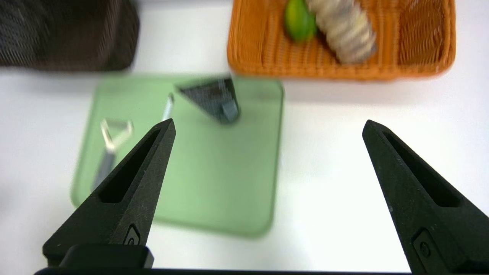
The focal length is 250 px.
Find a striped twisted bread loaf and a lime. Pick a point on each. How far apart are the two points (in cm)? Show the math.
Striped twisted bread loaf: pixel (342, 20), depth ~ 34.0 cm
Lime: pixel (301, 28), depth ~ 37.6 cm
Gap in the image plane ~ 4.9 cm
Depth gap = 37.6 - 34.0 = 3.6 cm
Straight-line distance = sqrt(gap in the image plane**2 + depth gap**2) = sqrt(4.9**2 + 3.6**2) = 6.1 cm
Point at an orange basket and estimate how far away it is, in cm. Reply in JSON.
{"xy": [413, 23], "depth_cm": 36.7}
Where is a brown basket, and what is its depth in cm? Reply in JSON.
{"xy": [90, 44], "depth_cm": 54.4}
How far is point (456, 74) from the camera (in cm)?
37.6
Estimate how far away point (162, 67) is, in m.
0.496
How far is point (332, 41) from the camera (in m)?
0.363
